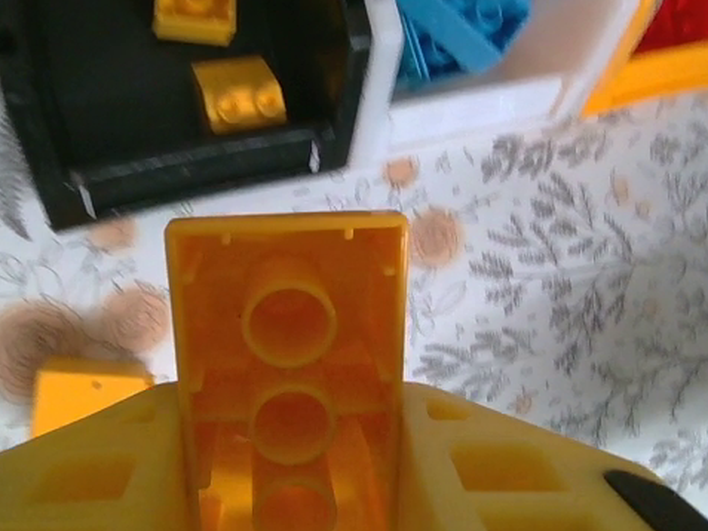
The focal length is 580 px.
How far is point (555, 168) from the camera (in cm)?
31.0
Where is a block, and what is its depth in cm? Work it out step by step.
Position in the image: (241, 92)
Edge pixels: (203, 100), (280, 85)
Apparent size = √((280 − 203)² + (100 − 85)²) = 78 px
Actual size ≈ 3.2 cm
Distance = focal length × actual size / apparent size = 580 × 3.2 / 78 = 23.8 cm
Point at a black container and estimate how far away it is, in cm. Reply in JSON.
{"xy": [103, 103], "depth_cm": 24.7}
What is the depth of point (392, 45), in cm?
20.4
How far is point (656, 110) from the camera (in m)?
0.331
